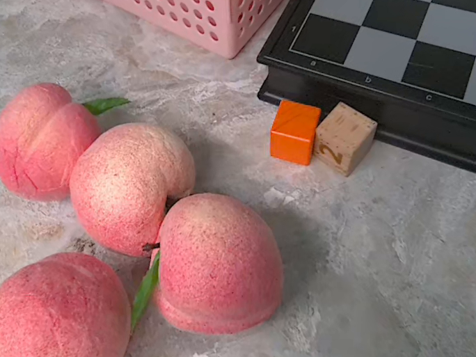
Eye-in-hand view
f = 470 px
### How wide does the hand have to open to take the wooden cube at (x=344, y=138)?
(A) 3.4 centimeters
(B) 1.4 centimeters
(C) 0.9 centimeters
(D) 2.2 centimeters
A

